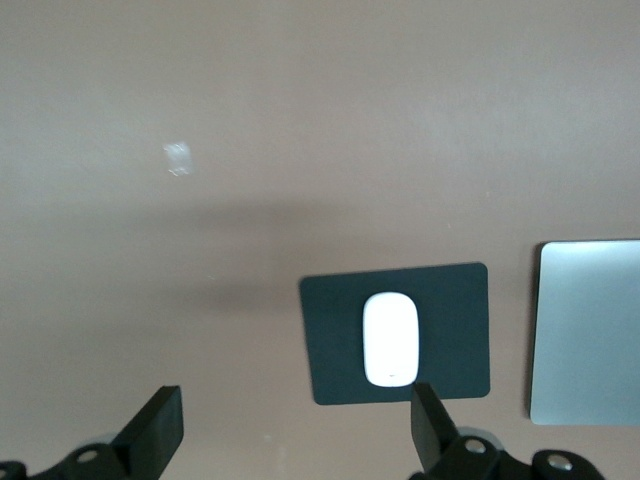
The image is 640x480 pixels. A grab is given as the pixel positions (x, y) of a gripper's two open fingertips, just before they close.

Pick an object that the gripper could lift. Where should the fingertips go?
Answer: [[354, 337], [425, 337]]

